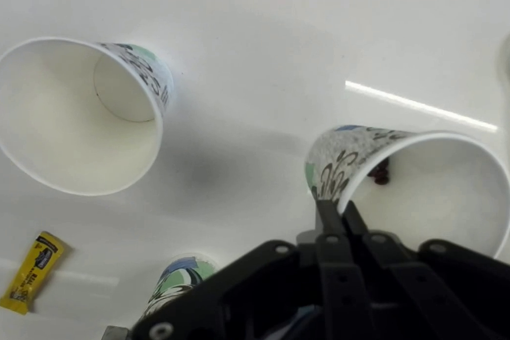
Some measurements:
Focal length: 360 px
true width of the yellow packet at column 46, row 251: 25 mm
camera-to-yellow packet at column 46, row 251 distance: 356 mm
